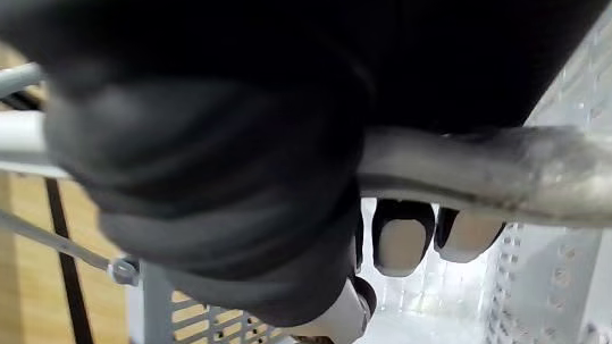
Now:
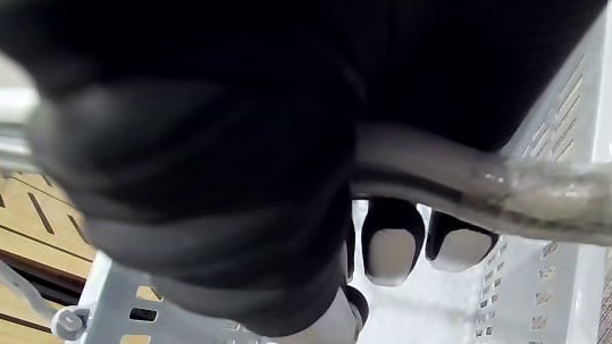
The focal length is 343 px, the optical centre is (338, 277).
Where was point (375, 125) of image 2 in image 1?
on the gripper
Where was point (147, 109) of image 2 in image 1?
on the gripper
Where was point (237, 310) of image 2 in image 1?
on the gripper
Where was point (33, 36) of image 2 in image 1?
on the gripper
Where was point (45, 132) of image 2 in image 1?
on the gripper
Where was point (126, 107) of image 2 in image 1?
on the gripper
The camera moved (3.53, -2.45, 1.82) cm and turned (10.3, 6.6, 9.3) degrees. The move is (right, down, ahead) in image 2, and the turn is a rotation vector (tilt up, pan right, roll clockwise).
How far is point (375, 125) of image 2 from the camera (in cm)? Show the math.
Match in image 1: it moves with the camera, so can't triangulate
Depth by eye ≈ 5.9 cm
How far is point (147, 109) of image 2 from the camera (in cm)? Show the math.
Match in image 1: it moves with the camera, so can't triangulate
Depth by eye ≈ 4.1 cm
